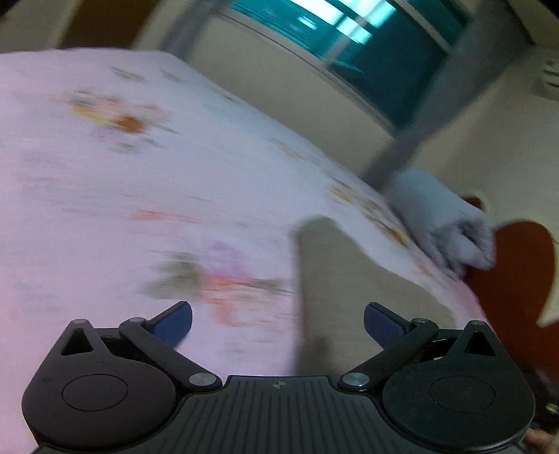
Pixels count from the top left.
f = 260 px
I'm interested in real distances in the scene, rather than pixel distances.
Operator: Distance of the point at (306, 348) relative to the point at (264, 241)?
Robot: 132 millimetres
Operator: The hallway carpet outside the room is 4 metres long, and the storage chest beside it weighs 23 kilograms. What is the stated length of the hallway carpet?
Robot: 4 metres
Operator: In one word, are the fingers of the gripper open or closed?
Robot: Open
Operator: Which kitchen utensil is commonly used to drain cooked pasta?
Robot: A colander
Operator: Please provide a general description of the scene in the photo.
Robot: A black gripper extends over a broad, pale surface covered in fabric with a blurred, multicoloured pattern. A greyish-brown bundle lies near the right finger, and a blue-grey bundle rests farther back. The view is tilted, with a teal window-like panel in the upper right and a dark brown object at the right edge.
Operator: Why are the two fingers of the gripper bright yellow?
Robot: The fingers of the gripper are not yellow; they are black.
